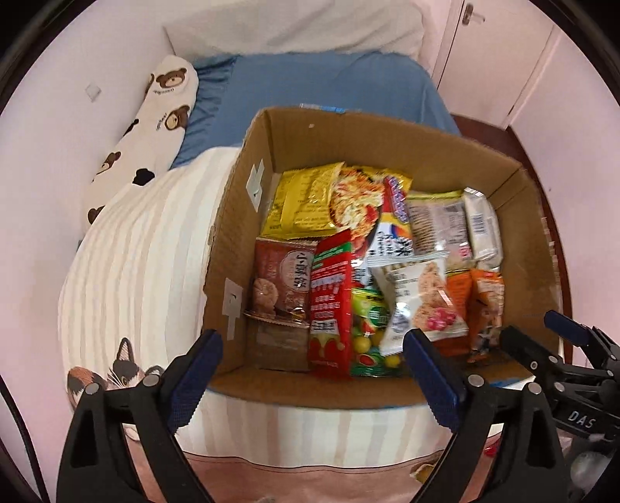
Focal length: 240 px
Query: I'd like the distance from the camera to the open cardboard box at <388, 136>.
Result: 22.0 cm
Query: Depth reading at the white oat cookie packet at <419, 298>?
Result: 18.5 cm
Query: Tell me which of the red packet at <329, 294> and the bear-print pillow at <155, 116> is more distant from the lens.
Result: the bear-print pillow
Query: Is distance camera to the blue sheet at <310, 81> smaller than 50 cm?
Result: no
